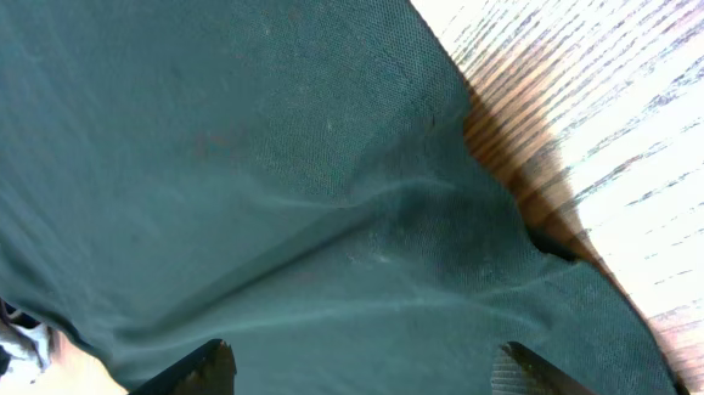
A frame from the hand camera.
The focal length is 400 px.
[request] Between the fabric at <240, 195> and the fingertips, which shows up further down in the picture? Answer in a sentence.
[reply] In the picture, the fingertips appear further down.
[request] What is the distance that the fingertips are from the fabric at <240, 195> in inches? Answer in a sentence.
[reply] It's 5 inches.
